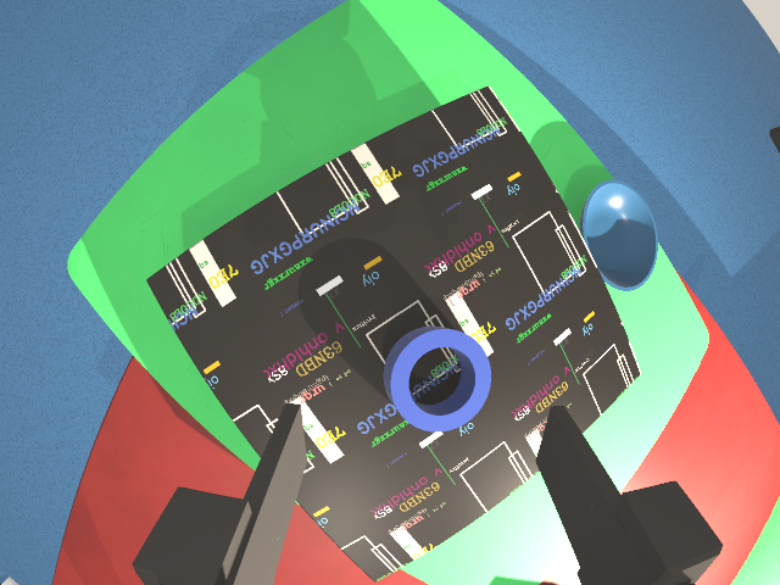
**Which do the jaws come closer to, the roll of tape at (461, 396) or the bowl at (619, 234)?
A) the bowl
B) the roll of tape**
B

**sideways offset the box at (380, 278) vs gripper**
left: 0.6 in

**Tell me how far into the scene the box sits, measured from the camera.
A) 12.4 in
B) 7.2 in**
B

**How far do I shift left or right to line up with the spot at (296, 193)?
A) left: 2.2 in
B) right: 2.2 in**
A

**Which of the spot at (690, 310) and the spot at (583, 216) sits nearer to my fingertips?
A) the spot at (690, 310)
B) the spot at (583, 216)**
B

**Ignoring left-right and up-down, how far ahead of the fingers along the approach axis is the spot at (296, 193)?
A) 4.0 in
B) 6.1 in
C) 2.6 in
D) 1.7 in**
A

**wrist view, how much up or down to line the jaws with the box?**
up: 0.7 in

